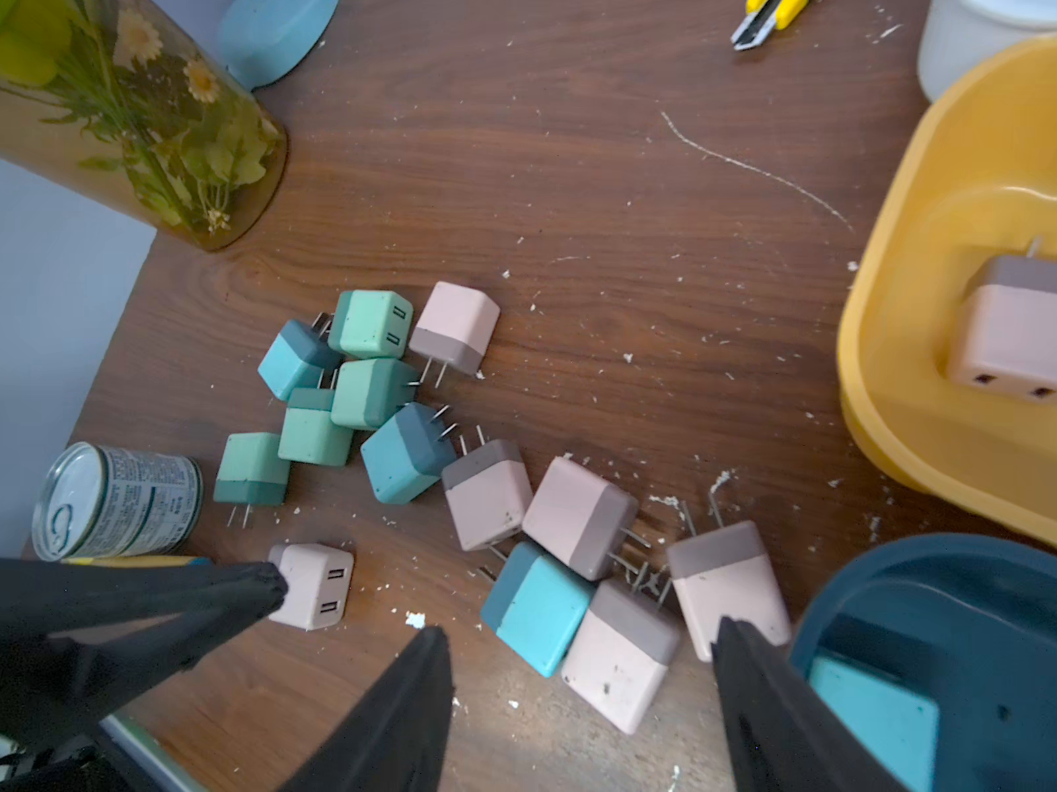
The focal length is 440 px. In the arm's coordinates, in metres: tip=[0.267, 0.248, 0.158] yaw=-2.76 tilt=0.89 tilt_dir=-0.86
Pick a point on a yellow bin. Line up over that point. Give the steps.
Yellow bin: pixel (1044, 152)
Where the gripper would land: (672, 614)
Error right in the image ≈ 0.173 m
Error up in the image ≈ 0.177 m
Image right, in the arm's axes = (cos(yaw), sin(yaw)) = (cos(-2.76), sin(-2.76)) = (-0.928, -0.372)
Image up, in the arm's axes = (-sin(yaw), cos(yaw)) = (0.372, -0.928)
Move = error right × image right + error up × image up = 0.173 × (-0.928, -0.372) + 0.177 × (0.372, -0.928) = (-0.095, -0.229) m
Goal = tip + move = (0.267, 0.248) + (-0.095, -0.229) = (0.172, 0.019) m
Distance to move = √((-0.095)² + (-0.229)²) = 0.248 m
Lined up before moving (within 0.02 m)? 0.248 ≥ 0.02, so no
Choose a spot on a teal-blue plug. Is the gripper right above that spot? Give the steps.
Teal-blue plug: pixel (405, 452)
Where the gripper would land: (672, 614)
Error right in the image ≈ -0.152 m
Error up in the image ≈ 0.080 m
Image right, in the arm's axes = (cos(yaw), sin(yaw)) = (cos(-2.76), sin(-2.76)) = (-0.928, -0.372)
Image up, in the arm's axes = (-sin(yaw), cos(yaw)) = (0.372, -0.928)
Move = error right × image right + error up × image up = -0.152 × (-0.928, -0.372) + 0.080 × (0.372, -0.928) = (0.171, -0.018) m
Goal = tip + move = (0.267, 0.248) + (0.171, -0.018) = (0.438, 0.230) m
Distance to move = √(0.171² + (-0.018)²) = 0.172 m
Lined up (within 0.02 m)? 0.172 ≥ 0.02, so no
